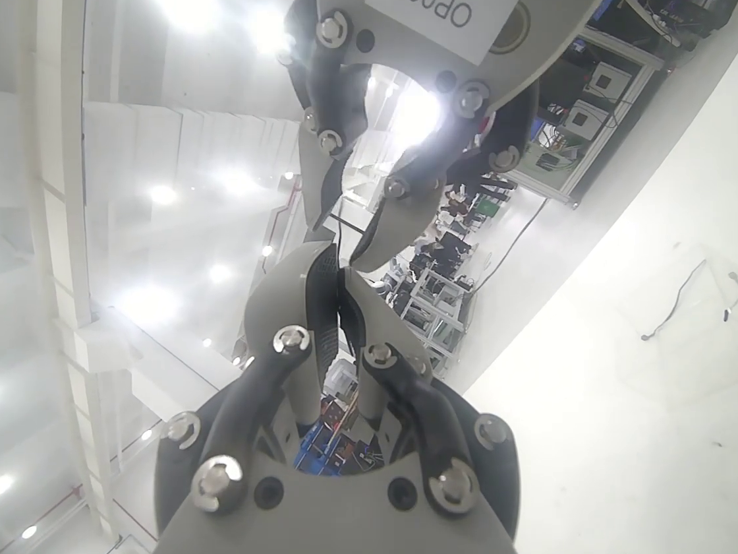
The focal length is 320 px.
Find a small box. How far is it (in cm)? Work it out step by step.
Pixel: (584, 119)
Edges: (569, 112), (600, 127)
Apparent size = sqrt((600 - 569)**2 + (127 - 112)**2) = 34 px
Actual size ~ 27.1 cm
Depth = focal length * actual size / apparent size = 320 * 27.1 / 34 = 255.1 cm
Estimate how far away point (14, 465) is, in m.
4.093
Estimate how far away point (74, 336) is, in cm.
351.2
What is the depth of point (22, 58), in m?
2.285
